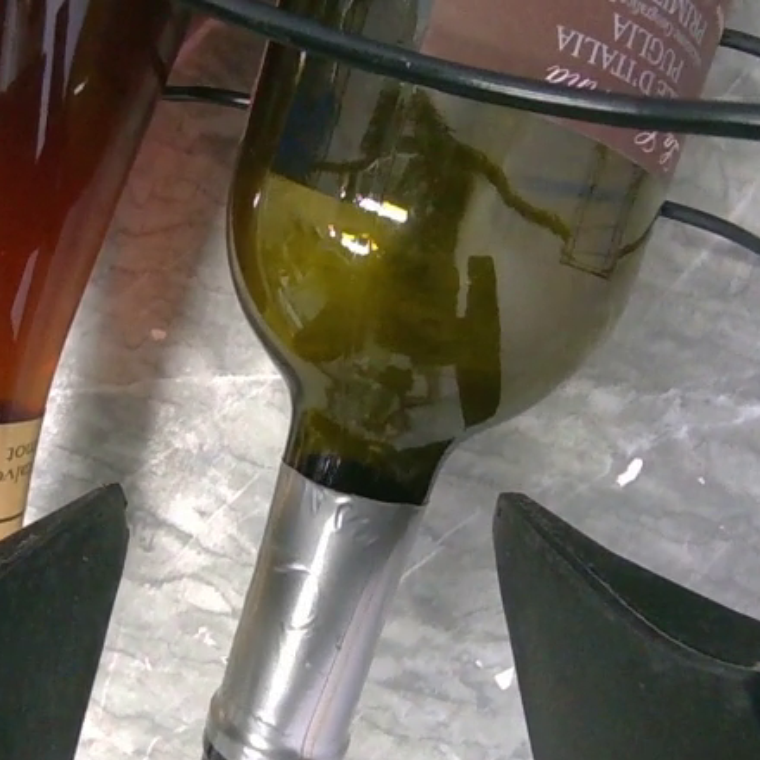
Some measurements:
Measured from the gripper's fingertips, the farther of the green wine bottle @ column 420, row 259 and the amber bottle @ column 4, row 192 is the amber bottle.
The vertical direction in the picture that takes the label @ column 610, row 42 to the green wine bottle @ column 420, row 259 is down.
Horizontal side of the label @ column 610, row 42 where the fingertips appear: left
